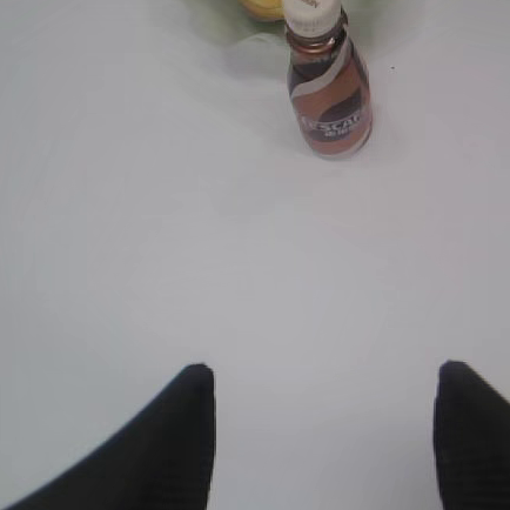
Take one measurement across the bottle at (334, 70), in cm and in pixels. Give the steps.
Real size ~ 5.2 cm
Edges: (288, 75), (365, 68)
Apparent size = sqrt((365 - 288)**2 + (75 - 68)**2) = 77 px
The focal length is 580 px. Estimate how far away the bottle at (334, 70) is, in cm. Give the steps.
Distance from the camera = focal length * real size / apparent size = 580 * 5.2 / 77 = 39.2 cm
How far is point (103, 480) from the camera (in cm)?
7.7
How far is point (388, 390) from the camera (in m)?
0.422
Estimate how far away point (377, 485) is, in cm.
40.9
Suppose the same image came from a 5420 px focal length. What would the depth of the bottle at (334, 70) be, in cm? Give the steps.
Distance from the camera = focal length * real size / apparent size = 5420 * 5.2 / 77 = 366.0 cm
